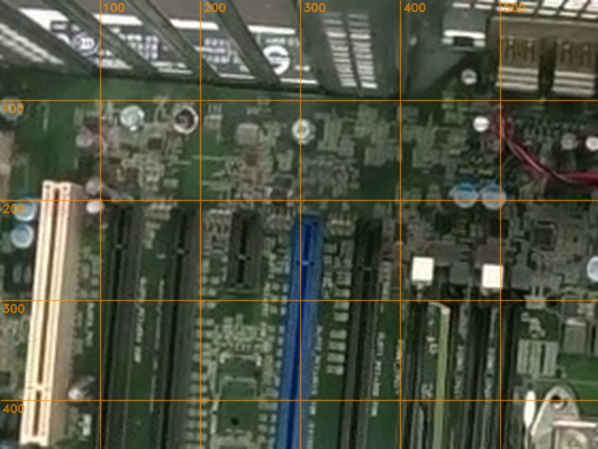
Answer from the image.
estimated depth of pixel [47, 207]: 28.1 cm.
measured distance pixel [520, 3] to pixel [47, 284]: 17.2 cm.
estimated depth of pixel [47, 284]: 28.1 cm.
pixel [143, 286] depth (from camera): 28.9 cm.
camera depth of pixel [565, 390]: 27.0 cm.
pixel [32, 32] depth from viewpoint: 25.1 cm.
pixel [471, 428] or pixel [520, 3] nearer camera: Pixel [520, 3].
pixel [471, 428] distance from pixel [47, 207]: 15.7 cm.
